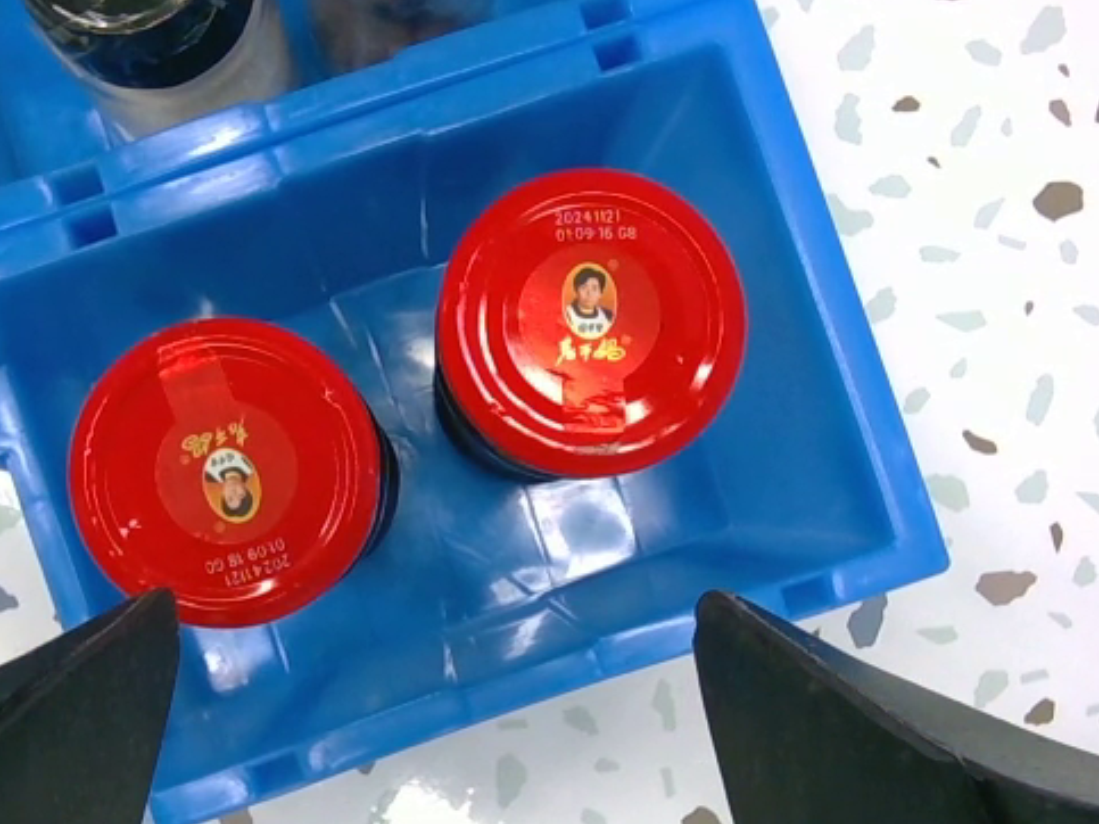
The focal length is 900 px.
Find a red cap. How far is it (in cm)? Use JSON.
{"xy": [590, 333], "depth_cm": 18.7}
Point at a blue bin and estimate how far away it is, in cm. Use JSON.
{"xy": [317, 219], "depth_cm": 24.3}
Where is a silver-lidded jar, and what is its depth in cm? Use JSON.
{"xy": [169, 30], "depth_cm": 21.7}
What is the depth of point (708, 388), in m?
0.188
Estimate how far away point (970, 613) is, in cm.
32.8
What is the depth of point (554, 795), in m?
0.326
